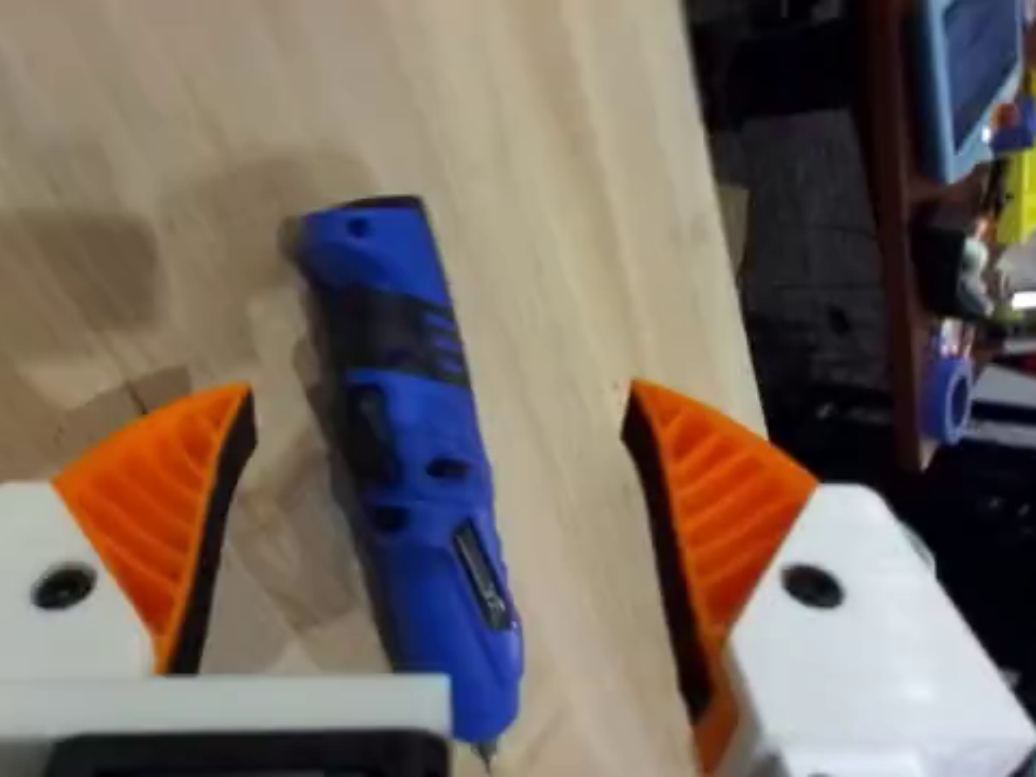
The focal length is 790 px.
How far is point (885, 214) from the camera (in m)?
0.925
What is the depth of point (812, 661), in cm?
10.6
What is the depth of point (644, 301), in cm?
39.0
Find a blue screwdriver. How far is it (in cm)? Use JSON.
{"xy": [411, 508], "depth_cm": 25.5}
